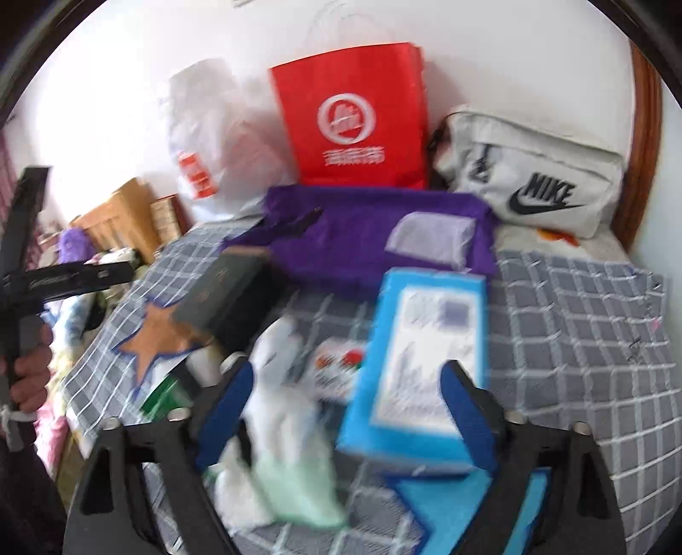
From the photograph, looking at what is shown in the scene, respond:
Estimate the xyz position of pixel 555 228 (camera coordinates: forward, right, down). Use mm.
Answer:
(318, 339, -102)

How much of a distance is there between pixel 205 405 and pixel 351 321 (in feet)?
0.69

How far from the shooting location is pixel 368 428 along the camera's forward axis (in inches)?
5.81

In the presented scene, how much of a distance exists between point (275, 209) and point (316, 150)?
0.12 m

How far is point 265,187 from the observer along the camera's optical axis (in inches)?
17.35

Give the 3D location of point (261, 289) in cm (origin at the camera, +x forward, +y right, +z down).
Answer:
(28.4, -9.5, -0.1)

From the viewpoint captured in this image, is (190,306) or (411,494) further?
(190,306)

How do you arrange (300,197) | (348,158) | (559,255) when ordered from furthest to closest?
(300,197) > (348,158) > (559,255)

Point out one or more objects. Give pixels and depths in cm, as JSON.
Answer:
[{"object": "purple towel", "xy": [362, 231], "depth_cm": 38.2}, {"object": "blue tissue box", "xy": [417, 363], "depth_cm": 17.1}]

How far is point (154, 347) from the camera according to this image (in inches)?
11.38

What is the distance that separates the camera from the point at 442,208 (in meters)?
0.37

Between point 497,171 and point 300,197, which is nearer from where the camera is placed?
point 497,171

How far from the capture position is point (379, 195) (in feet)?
1.34

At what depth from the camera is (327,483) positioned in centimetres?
14.7

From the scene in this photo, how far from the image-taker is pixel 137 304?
0.36 meters

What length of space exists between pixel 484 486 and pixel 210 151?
1.800 feet

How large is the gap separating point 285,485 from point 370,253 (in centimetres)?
28.2

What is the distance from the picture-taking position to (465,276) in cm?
21.8
